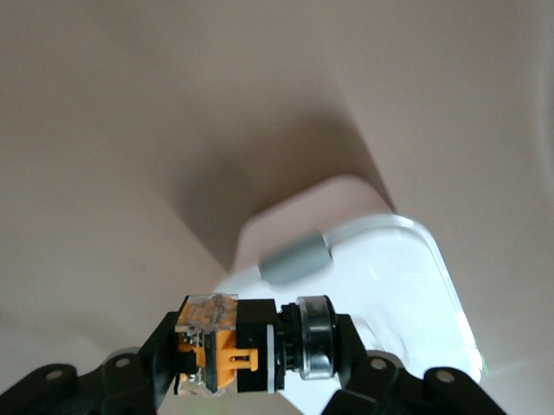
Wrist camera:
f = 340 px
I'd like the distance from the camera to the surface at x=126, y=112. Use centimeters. Approximately 37.6 centimeters.
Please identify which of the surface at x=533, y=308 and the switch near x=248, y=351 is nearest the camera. Looks like the switch near x=248, y=351.
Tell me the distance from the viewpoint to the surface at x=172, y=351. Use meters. The depth is 0.135 meters.
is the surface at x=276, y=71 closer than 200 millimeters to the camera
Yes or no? no
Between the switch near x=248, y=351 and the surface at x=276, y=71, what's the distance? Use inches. 12.2 inches or so.
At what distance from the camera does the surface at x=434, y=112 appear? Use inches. That's 15.5 inches.
